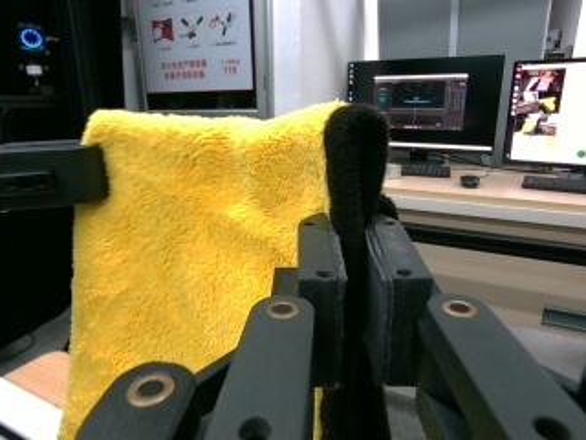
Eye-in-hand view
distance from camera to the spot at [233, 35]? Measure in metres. 1.41 meters.
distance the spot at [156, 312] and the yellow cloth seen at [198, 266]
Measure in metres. 0.03 meters.
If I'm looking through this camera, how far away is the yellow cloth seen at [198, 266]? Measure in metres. 0.17 meters.
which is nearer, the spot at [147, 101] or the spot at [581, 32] The spot at [147, 101].
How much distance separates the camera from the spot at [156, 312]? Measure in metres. 0.17 meters.
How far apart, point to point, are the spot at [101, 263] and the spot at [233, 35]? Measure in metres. 1.41 meters.
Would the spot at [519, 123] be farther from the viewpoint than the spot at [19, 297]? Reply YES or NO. NO.
